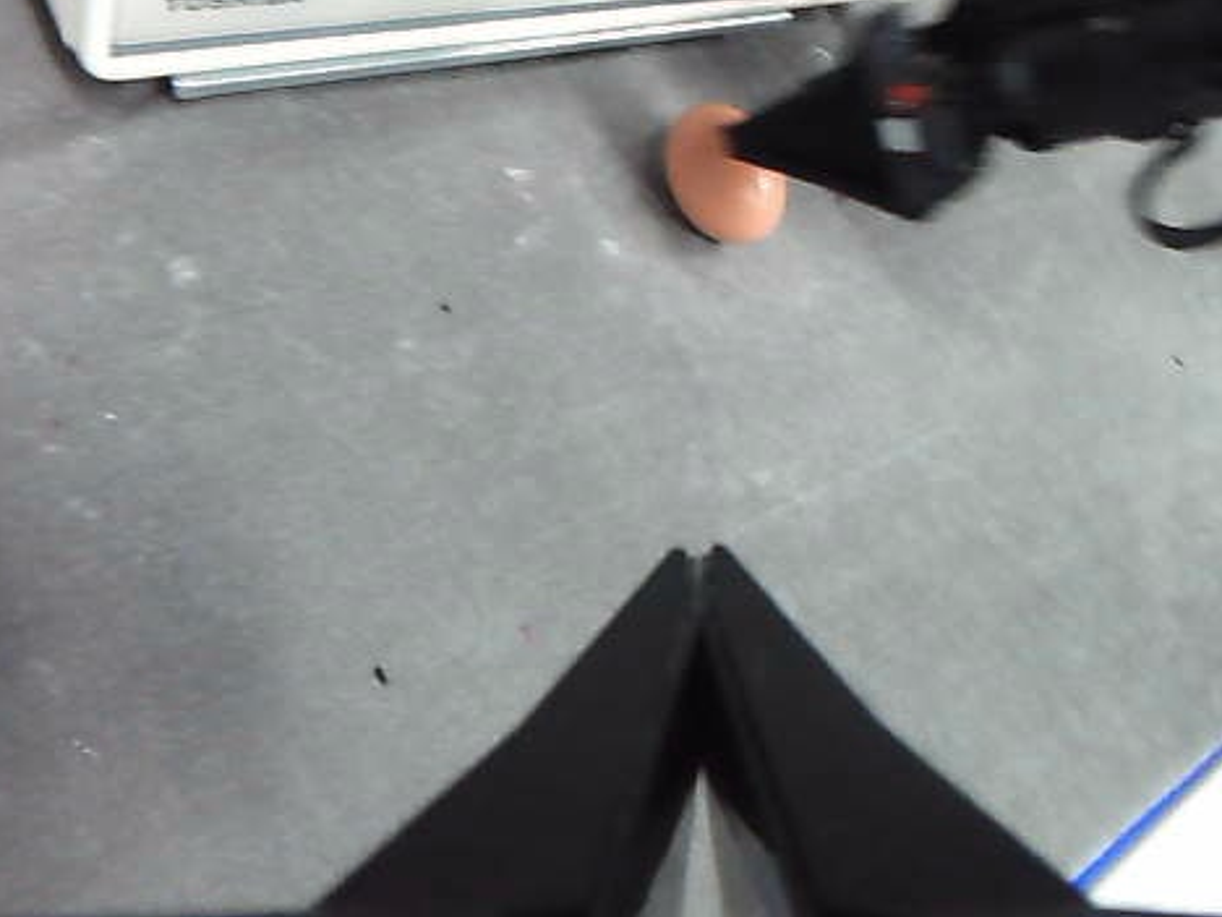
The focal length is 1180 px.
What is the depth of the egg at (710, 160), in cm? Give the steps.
Actual size ~ 5.7 cm
Opposite edges: (681, 115), (760, 238)
Apparent size = sqrt((760 - 681)**2 + (238 - 115)**2) = 146 px
Depth = focal length * actual size / apparent size = 1180 * 5.7 / 146 = 46.1 cm
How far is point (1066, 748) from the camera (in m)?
0.407
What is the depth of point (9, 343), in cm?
32.7
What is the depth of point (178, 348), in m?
0.348
